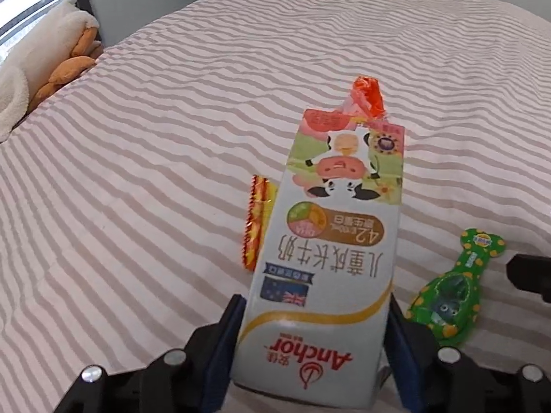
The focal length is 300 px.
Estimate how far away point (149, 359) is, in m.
0.167
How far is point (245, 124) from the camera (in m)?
0.311
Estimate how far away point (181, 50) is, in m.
0.455
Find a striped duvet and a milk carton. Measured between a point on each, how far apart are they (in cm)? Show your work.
Striped duvet: at (80, 244), depth ≈ 22.2 cm
Milk carton: at (316, 309), depth ≈ 9.4 cm
Difference in the image plane ≈ 22.4 cm
Depth difference = 22.2 - 9.4 = 12.8 cm
Straight-line distance = sqrt(difference in the image plane^2 + depth difference^2) = sqrt(22.4^2 + 12.8^2) = 25.8 cm
